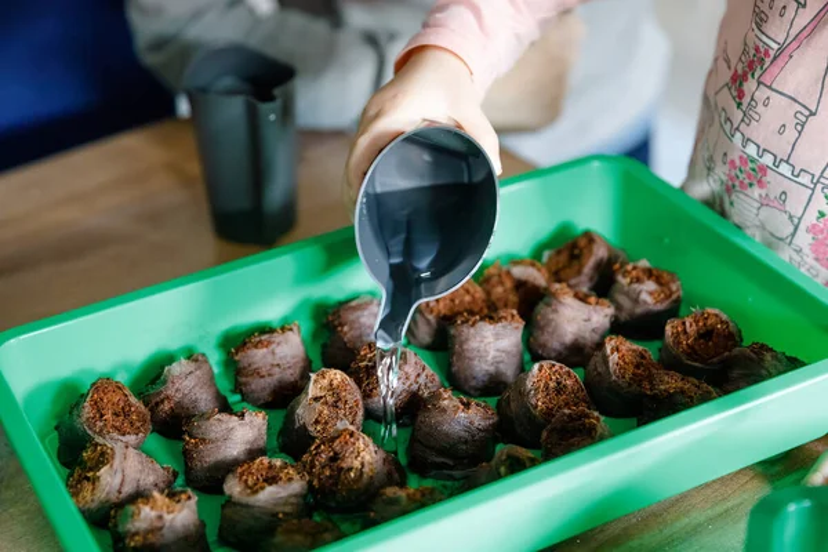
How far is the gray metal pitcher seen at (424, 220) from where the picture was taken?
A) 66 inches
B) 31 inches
B

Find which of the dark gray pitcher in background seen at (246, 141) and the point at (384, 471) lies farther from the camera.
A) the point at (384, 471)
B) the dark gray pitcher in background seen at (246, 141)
B

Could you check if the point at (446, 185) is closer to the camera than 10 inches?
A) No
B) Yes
A

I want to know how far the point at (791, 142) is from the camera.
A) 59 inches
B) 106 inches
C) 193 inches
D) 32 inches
D

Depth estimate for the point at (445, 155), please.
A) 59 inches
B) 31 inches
B

